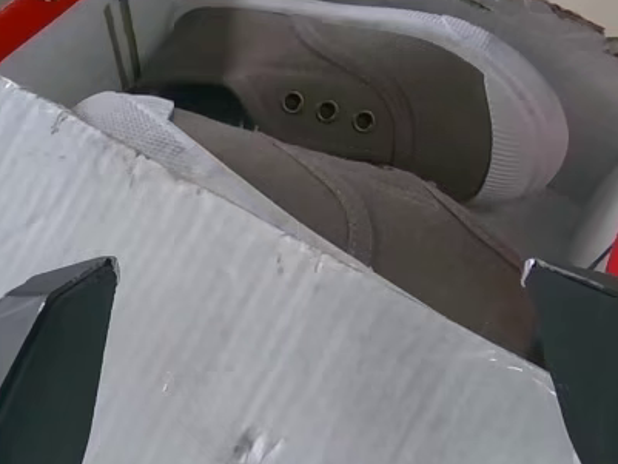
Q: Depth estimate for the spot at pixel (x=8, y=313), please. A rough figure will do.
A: I'd estimate 7 centimetres.
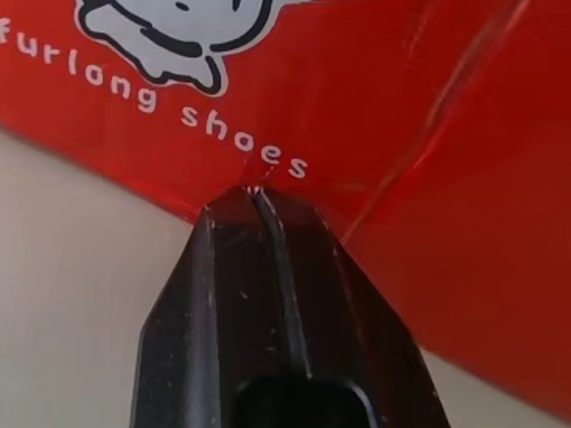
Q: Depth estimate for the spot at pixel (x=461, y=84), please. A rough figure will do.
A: I'd estimate 7 centimetres.
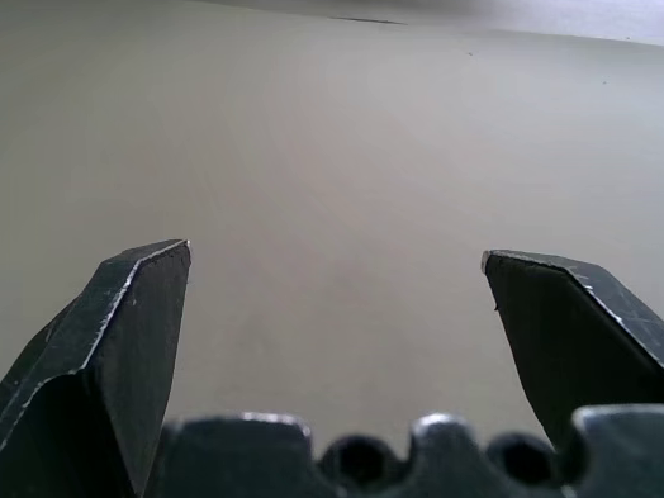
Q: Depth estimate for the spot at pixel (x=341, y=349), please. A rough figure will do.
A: I'd estimate 11 centimetres.
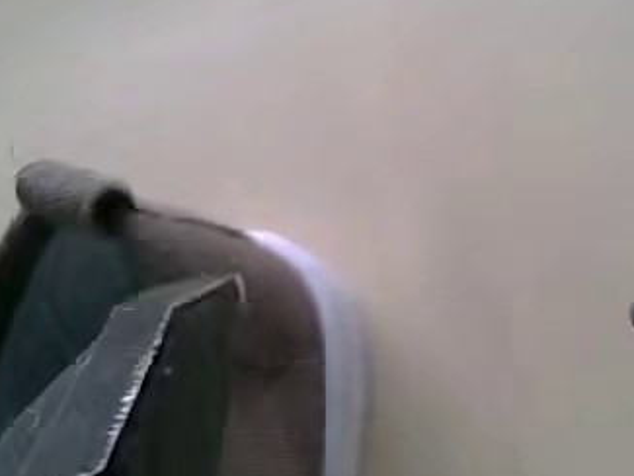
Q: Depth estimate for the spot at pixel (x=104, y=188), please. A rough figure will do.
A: I'd estimate 14 centimetres.
